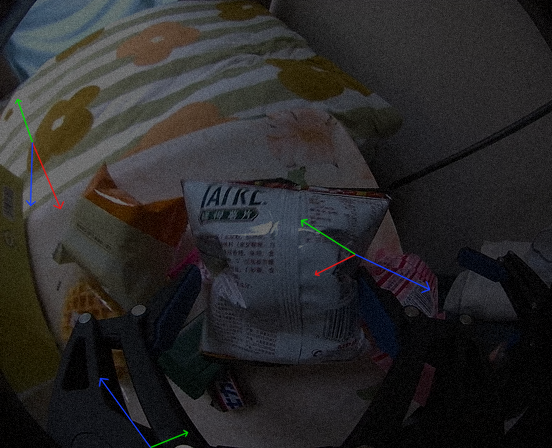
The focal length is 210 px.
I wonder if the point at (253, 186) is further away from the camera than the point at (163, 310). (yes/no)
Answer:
Yes.
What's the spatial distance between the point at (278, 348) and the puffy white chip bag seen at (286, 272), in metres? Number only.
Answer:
0.048
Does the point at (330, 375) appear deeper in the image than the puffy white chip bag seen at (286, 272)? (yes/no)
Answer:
Yes.
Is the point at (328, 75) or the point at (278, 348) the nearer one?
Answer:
point at (278, 348)
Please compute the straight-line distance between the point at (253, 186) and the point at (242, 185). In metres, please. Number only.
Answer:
0.005
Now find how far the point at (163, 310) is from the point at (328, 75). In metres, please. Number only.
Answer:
0.580
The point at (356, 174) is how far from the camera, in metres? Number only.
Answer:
0.223
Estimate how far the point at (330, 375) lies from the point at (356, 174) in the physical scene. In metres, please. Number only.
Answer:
0.216
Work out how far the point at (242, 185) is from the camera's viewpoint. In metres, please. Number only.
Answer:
0.095
